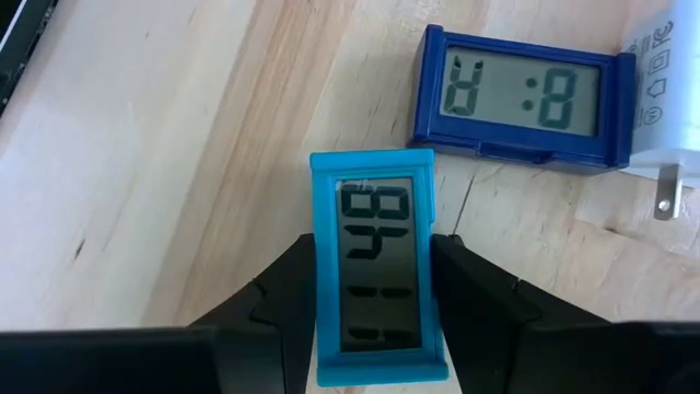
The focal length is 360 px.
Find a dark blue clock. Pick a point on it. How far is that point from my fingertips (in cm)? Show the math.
Where the fingertips would meet: pixel (383, 254), depth: about 10.9 cm
Dark blue clock: pixel (520, 99), depth: about 10.6 cm
Ahead = object depth - fingertip depth = 10.6 - 10.9 = -0.3 cm
Right of the fingertips: about 4.1 cm
Down from the fingertips: about -4.7 cm
Total distance = sqrt(ahead^2 + right^2 + down^2) = sqrt((-0.3)^2 + 4.1^2 + (-4.7)^2) = 6.2 cm
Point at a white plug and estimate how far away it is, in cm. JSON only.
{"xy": [667, 109], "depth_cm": 9.3}
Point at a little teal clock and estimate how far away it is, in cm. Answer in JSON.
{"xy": [376, 263], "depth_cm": 9.5}
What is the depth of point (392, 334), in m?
0.093
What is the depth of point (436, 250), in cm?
9.5
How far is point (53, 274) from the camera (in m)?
0.112
